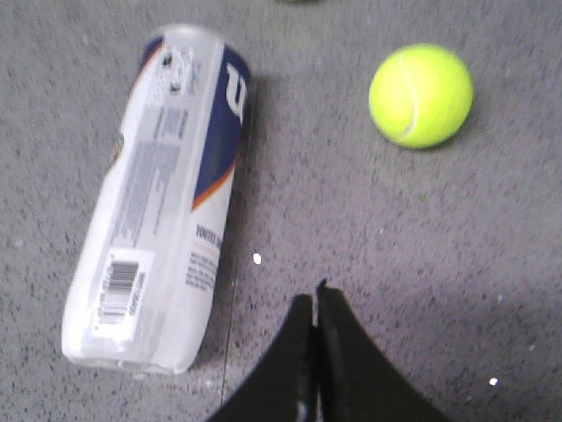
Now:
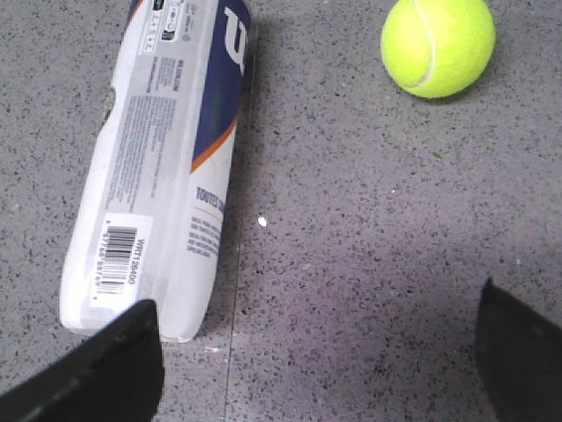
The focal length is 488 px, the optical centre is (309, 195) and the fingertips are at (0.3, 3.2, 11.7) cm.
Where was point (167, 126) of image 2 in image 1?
[171, 169]
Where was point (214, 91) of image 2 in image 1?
[215, 139]
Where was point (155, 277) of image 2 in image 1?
[154, 309]
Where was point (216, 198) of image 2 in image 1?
[214, 235]
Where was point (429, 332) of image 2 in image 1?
[416, 364]
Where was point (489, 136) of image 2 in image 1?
[470, 181]
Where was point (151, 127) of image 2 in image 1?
[156, 170]
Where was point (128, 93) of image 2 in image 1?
[136, 140]
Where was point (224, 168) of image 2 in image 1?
[223, 208]
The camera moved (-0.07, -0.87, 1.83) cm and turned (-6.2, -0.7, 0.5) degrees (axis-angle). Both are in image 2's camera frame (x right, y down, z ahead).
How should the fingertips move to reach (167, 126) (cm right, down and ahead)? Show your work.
Match in image 1: (171, 169)
Lens distortion: small
Corrected for the turn = (171, 169) rotated by (6.2, 0.7, -0.5) degrees = (175, 117)
Shift in y = 117 - 126 = -9 px, too small to triangulate
Estimated depth ~ 25.6 cm
Right of the camera = (x - centre x) * depth / focal length = (167 - 309) * 25.6 / 488 = -7.4 cm
Down from the camera = (y - centre y) * depth / focal length = (126 - 195) * 25.6 / 488 = -3.6 cm
From the fingertips = (right, down, depth) - fingertips = (-7.4, -3.6, 25.6) - (0.3, 3.2, 11.7) = (-7.7, -6.8, 13.9) cm
Is that point where the fingertips would close? no
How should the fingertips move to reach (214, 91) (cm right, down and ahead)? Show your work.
Match in image 1: (215, 139)
Lens distortion: small
Corrected for the turn = (215, 139) rotated by (6.2, 0.7, -0.5) degrees = (219, 86)
Shift in x = 219 - 214 = 5 px, too small to triangulate
Estimated depth ~ 27.7 cm
Right of the camera = (x - centre x) * depth / focal length = (214 - 309) * 27.7 / 488 = -5.4 cm
Down from the camera = (y - centre y) * depth / focal length = (91 - 195) * 27.7 / 488 = -5.9 cm
From the fingertips = (right, down, depth) - fingertips = (-5.4, -5.9, 27.7) - (0.3, 3.2, 11.7) = (-5.7, -9.1, 16.0) cm
Is that point where the fingertips would close? no
